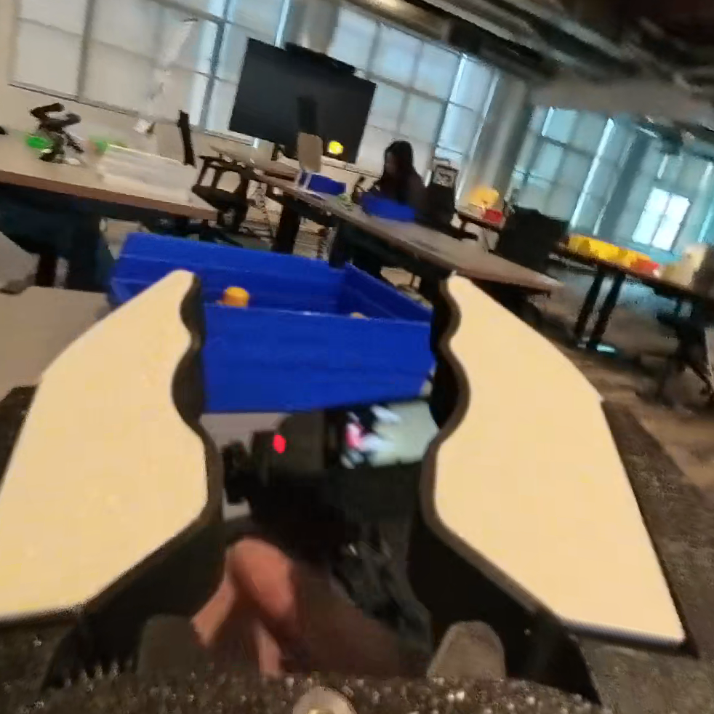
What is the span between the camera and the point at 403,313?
65.2 cm

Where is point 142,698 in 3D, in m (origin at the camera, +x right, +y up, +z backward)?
(-0.018, -0.029, -0.051)

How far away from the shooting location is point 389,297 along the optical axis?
0.668 m

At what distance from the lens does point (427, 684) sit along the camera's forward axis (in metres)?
0.054

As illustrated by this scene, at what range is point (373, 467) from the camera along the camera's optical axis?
0.195m

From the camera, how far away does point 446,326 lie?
0.352 ft

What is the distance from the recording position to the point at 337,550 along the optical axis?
208 mm

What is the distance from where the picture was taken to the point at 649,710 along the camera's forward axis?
0.058m

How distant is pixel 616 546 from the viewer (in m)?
0.071

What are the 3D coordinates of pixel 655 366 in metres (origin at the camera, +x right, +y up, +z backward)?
(2.472, -0.045, -5.090)

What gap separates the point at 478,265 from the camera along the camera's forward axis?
8.715 ft
